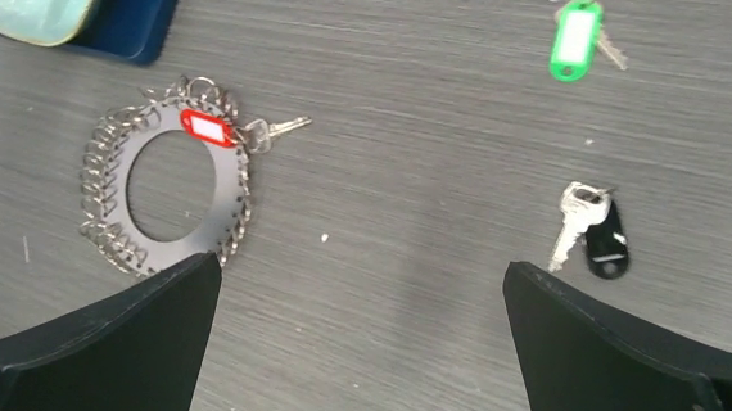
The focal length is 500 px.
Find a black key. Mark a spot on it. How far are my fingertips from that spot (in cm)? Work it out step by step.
Where the fingertips would meet: at (358, 271), depth: about 14.9 cm
Black key: at (606, 245), depth: about 27.3 cm
Ahead = object depth - fingertip depth = 27.3 - 14.9 = 12.4 cm
Right of the fingertips: about 13.3 cm
Down from the fingertips: about 0.2 cm
Total distance = sqrt(ahead^2 + right^2 + down^2) = sqrt(12.4^2 + 13.3^2 + 0.2^2) = 18.2 cm
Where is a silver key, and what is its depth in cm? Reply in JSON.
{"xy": [584, 204], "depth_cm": 28.0}
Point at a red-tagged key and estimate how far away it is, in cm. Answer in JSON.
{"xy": [207, 127], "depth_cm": 36.0}
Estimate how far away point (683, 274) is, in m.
0.262
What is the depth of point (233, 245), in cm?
35.4
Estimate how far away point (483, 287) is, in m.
0.296
